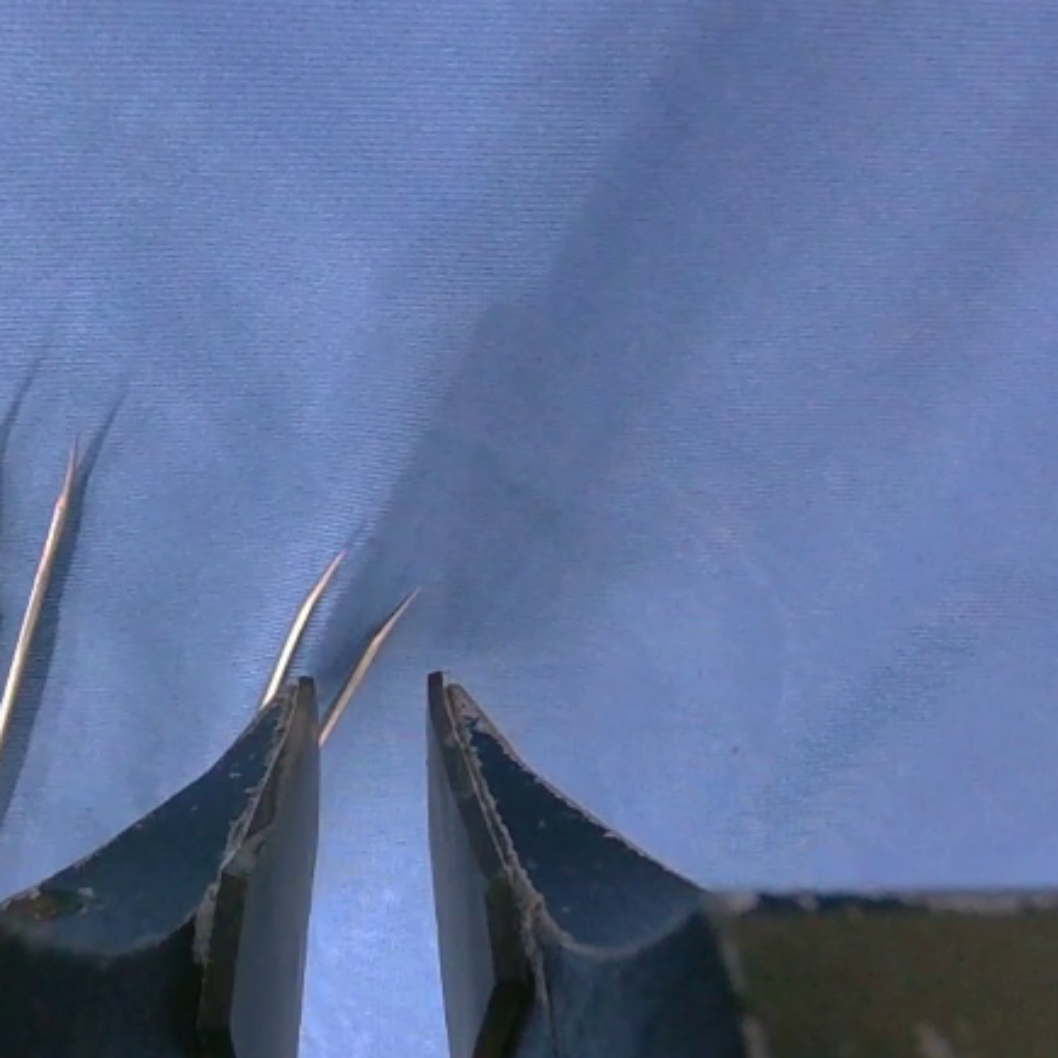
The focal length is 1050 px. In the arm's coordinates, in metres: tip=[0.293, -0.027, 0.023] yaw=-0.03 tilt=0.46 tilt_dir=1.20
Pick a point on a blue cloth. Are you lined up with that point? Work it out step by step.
Blue cloth: pixel (820, 341)
Going straight down, the gripper lands at: (357, 659)
Gap right in the picture ≈ 0.066 m
Gap up in the picture ≈ 0.048 m
Picture right, in the arm's axes = (cos(yaw), sin(yaw)) = (cos(-0.03), sin(-0.03)) = (1.000, -0.030)
Picture up, in the arm's axes = (-sin(yaw), cos(yaw)) = (0.030, 1.000)
Move = gap right · picture right + gap up · picture up = 0.066 · (1.000, -0.030) + 0.048 · (0.030, 1.000) = (0.067, 0.046) m
Goal = tip + move = (0.293, -0.027) + (0.067, 0.046) = (0.360, 0.019) m
Length of the move = √(0.067² + 0.046²) = 0.081 m
Lined up (within 0.02 m)? 0.081 ≥ 0.02, so no
